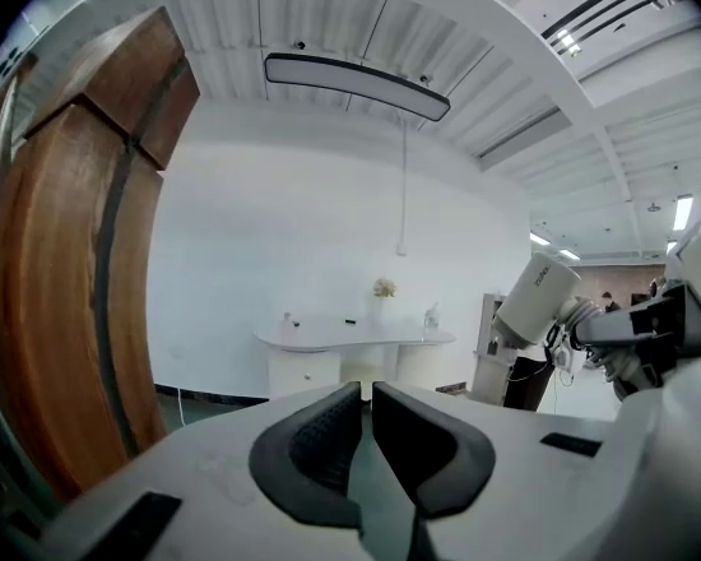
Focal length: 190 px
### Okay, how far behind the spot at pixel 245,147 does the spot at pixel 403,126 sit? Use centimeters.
29 cm.

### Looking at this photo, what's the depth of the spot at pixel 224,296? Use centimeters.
123 cm.

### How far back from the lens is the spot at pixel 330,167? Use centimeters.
140 cm.

